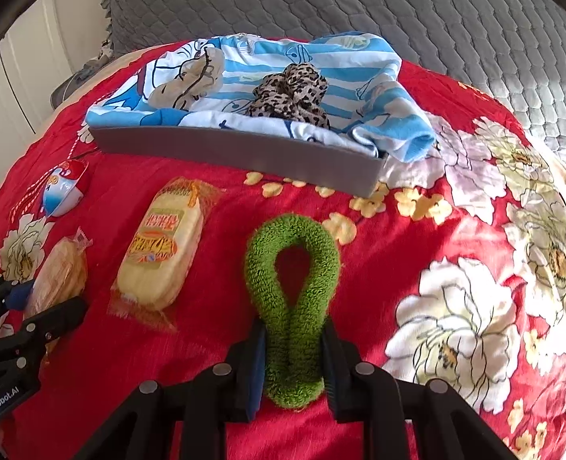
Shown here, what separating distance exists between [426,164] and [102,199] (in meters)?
0.28

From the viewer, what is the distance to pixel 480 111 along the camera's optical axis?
237 millimetres

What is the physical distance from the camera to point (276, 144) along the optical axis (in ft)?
0.51

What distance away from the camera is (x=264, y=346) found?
0.09 metres

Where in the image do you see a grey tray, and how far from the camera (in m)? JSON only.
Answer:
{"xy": [237, 151], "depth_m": 0.170}

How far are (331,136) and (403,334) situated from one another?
11.8 centimetres

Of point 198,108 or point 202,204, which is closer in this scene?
point 202,204

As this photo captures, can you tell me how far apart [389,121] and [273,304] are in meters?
0.12

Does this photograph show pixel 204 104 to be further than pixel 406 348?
Yes

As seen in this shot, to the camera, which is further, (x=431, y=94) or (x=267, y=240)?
(x=431, y=94)

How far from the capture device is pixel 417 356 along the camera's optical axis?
10.1 cm

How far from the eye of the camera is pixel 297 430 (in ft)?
0.29

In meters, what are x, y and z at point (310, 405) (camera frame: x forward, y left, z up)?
(0.094, -0.012, -0.083)

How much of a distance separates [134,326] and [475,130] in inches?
14.85

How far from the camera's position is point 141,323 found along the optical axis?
0.12 meters

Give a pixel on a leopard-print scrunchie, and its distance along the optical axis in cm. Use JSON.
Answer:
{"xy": [291, 91], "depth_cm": 18.2}

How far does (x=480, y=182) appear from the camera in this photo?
0.16 m

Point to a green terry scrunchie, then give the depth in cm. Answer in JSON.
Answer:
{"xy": [329, 259], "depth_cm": 11.6}

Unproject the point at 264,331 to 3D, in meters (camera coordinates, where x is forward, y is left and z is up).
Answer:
(0.099, 0.008, -0.044)

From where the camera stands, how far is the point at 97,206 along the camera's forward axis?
0.577ft

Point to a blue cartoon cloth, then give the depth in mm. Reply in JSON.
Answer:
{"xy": [336, 60], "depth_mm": 247}
